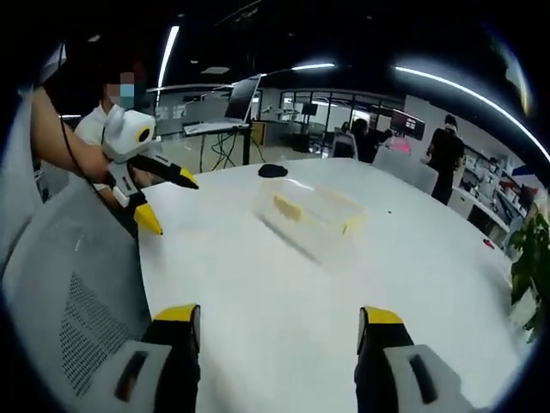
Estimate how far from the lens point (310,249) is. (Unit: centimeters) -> ~30 centimeters
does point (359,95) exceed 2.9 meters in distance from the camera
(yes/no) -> yes
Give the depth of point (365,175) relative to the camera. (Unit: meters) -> ~0.78 meters
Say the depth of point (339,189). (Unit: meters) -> ~0.56 meters
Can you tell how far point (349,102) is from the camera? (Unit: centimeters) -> ~426 centimeters
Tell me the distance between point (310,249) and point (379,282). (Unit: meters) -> ~0.13 meters
